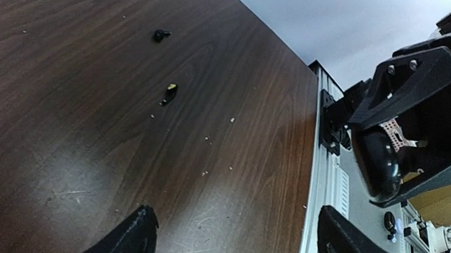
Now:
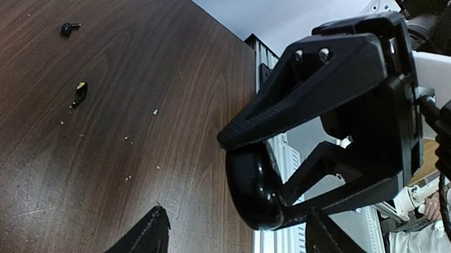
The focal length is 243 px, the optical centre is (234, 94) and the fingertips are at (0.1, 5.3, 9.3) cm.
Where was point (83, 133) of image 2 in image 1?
[170, 128]
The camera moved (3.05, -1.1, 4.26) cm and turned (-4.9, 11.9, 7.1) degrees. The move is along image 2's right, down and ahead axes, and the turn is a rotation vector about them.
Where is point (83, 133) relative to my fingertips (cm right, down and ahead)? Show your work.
In image 1: (170, 128)
Lens distortion: too large to triangulate
Estimated depth ≈ 22.0 cm
Right of the camera ≈ -15.9 cm
Down from the camera ≈ 4.1 cm
From the fingertips = (right, down, depth) − fingertips = (-15.9, 4.1, 22.0) − (0.1, 5.3, 9.3) = (-16.0, -1.2, 12.7) cm
Would the fingertips close on that exact spot? no
